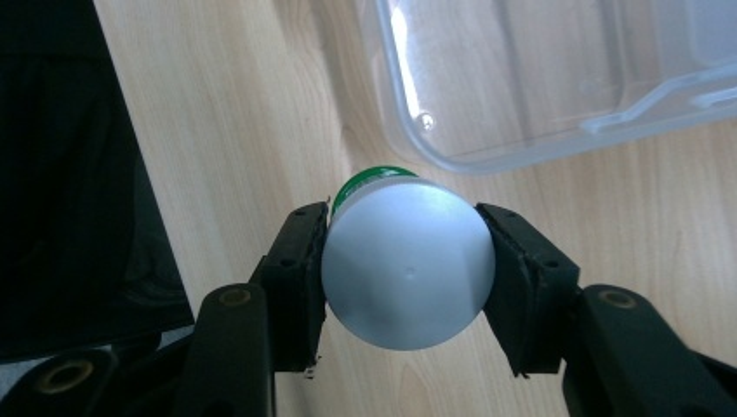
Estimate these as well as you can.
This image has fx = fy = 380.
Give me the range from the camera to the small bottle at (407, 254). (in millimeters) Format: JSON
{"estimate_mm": 82}
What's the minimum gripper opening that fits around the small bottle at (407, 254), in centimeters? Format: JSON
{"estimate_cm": 3.9}
